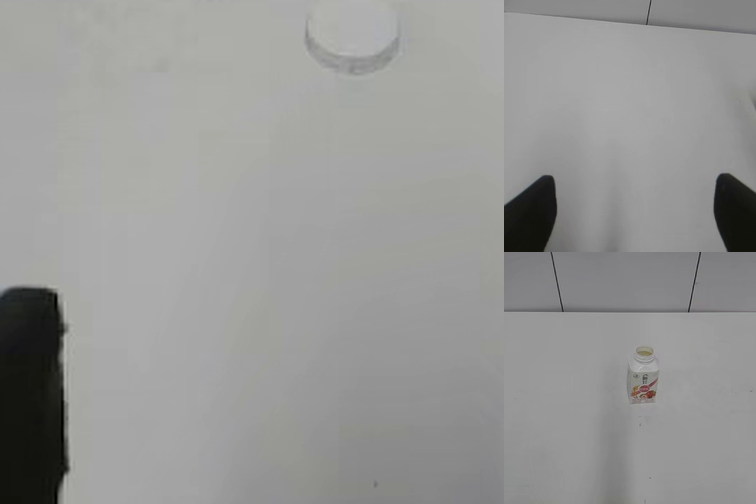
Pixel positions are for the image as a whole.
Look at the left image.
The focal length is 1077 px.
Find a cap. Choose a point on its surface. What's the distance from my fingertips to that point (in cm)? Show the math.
Where the fingertips would meet: pixel (334, 363), depth ≈ 12.1 cm
Cap: pixel (353, 31), depth ≈ 44.3 cm
Ahead = object depth - fingertip depth = 44.3 - 12.1 = 32.2 cm
Right of the fingertips ≈ 0.5 cm
Down from the fingertips ≈ -6.9 cm
Distance = sqrt(ahead^2 + right^2 + down^2) = sqrt(32.2^2 + 0.5^2 + (-6.9)^2) = 32.9 cm
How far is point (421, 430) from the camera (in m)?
0.346
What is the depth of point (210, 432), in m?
0.342
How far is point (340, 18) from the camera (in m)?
0.447
